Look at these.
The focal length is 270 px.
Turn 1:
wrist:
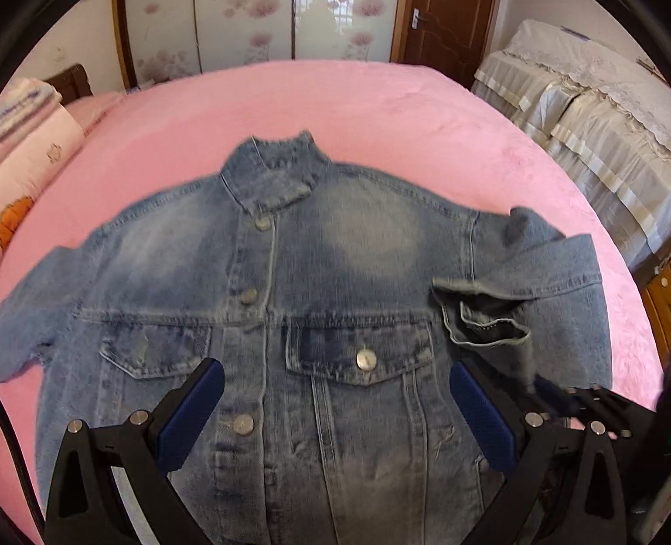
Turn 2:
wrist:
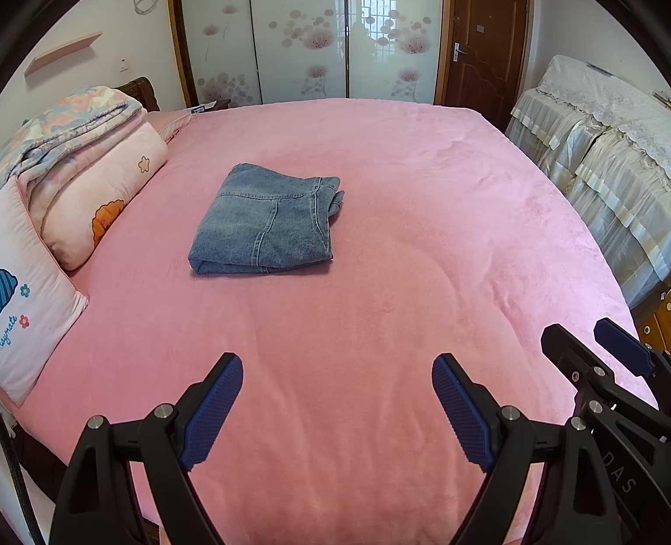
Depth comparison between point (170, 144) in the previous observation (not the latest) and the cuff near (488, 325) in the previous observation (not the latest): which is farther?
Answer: Point (170, 144) in the previous observation (not the latest) is the farther one.
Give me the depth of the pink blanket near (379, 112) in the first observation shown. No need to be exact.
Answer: Around 54 centimeters.
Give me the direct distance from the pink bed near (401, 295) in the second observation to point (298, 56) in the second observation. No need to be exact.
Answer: Best guess: 210 centimeters.
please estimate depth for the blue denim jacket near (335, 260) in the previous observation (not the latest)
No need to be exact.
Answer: It's roughly 26 centimeters from the lens.
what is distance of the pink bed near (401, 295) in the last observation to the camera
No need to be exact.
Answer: It's roughly 45 centimeters from the lens.
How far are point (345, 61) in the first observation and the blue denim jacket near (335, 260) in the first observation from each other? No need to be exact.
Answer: Somewhere around 127 centimeters.
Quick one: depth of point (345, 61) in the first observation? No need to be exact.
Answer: 101 centimeters from the camera.
